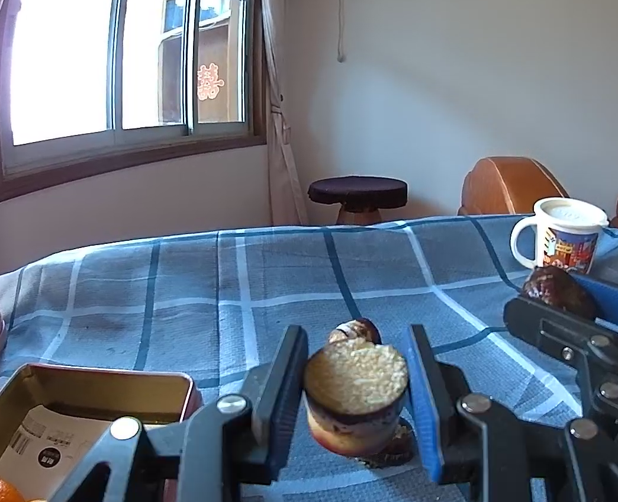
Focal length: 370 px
The z-distance from the camera to the spot at (614, 79) is 1.6 m.
The picture puts the spot at (195, 258) at a depth of 0.4 m.
The depth at the spot at (244, 163) is 2.2 m.
The Euclidean distance from the spot at (303, 280) to the spot at (244, 163) measures 1.9 m.
Comparing the spot at (172, 338) and the spot at (443, 109), the more distant object is the spot at (443, 109).
From the look of it, the spot at (303, 280) is 0.4 m from the camera.
Straight-line distance, the spot at (443, 109) to the spot at (172, 338): 2.4 m.
The 3D distance between the spot at (614, 79) and the spot at (268, 69) comes to 2.5 m.
